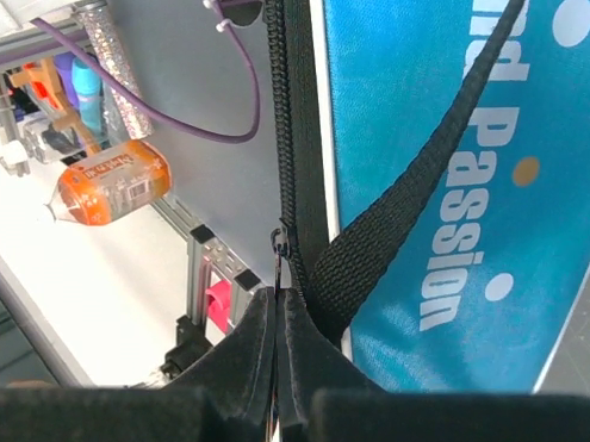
distance from the surface at (x=492, y=206) to the surface at (x=351, y=310) is roughly 0.07 m
The surface at (x=351, y=310) lies at roughly 0.13 m from the camera.
distance from the surface at (x=59, y=265) to the surface at (x=125, y=337) is roughly 0.51 m
Seen from the camera, the surface at (x=112, y=165) lies at a depth of 0.76 m.
Relative to the camera, the surface at (x=492, y=206) sits at a depth of 0.16 m.
The distance from the camera to the surface at (x=13, y=372) is 2.02 m.
Straight-line distance, the surface at (x=112, y=165) to the surface at (x=13, y=372): 1.67 m.
